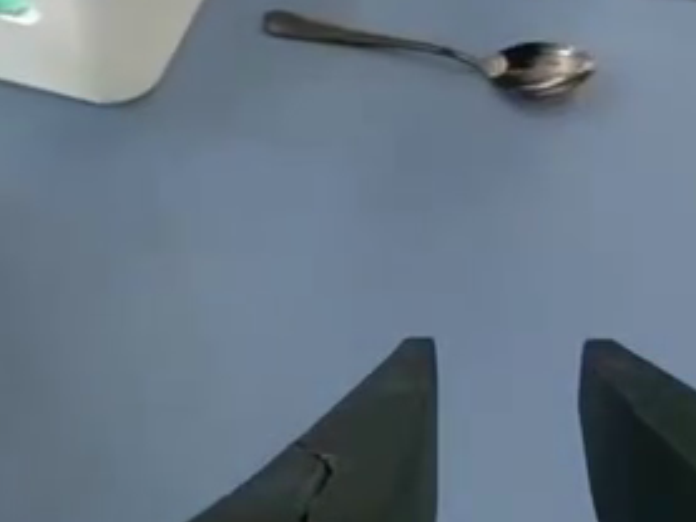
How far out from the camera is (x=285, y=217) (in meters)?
0.37

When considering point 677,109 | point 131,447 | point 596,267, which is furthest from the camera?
point 677,109

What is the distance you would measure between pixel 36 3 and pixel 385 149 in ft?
0.53

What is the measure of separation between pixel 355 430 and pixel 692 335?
314 millimetres

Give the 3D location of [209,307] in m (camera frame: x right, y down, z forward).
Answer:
(-0.056, 0.019, 0.349)

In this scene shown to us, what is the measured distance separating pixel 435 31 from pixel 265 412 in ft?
0.74

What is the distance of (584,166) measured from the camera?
1.295 ft

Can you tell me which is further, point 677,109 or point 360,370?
point 677,109

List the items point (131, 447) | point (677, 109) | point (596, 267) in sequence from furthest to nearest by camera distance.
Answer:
point (677, 109)
point (596, 267)
point (131, 447)

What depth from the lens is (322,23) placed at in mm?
431

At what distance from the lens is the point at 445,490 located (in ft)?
1.03

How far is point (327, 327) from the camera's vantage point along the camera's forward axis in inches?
13.62

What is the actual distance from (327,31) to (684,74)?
19.8cm

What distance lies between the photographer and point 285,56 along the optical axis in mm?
419

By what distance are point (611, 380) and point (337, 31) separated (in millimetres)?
365

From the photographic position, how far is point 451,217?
0.38 metres

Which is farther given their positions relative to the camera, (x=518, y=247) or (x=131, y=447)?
(x=518, y=247)

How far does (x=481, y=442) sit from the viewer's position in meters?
0.32

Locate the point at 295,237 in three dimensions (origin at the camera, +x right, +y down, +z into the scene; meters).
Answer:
(-0.022, -0.011, 0.367)

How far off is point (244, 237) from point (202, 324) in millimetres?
45

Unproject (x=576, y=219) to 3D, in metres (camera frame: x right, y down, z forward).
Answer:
(0.110, -0.020, 0.379)

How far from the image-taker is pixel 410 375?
92 mm

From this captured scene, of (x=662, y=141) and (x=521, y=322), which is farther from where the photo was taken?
(x=662, y=141)
